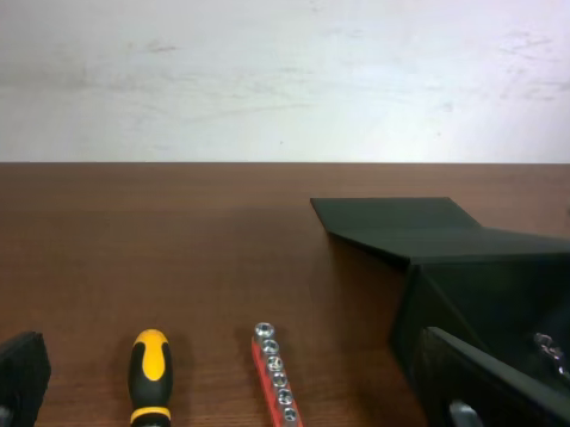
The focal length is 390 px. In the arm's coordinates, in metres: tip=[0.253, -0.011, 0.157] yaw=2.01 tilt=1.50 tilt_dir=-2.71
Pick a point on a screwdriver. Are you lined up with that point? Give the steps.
Screwdriver: at (152, 377)
Where the gripper would land, going straight down: below the picture
Error right in the picture ≈ -0.046 m
Error up in the picture ≈ 0.096 m
Picture right, in the arm's axes = (cos(yaw), sin(yaw)) = (cos(2.01), sin(2.01)) = (-0.425, 0.905)
Picture up, in the arm's axes = (-sin(yaw), cos(yaw)) = (-0.905, -0.425)
Move = error right × picture right + error up × picture up = -0.046 × (-0.425, 0.905) + 0.096 × (-0.905, -0.425) = (-0.067, -0.082) m
Target = tip + move = (0.253, -0.011) + (-0.067, -0.082) = (0.186, -0.093) m
Distance to move = √((-0.067)² + (-0.082)²) = 0.106 m
Lined up (within 0.02 m)? 0.106 ≥ 0.02, so no
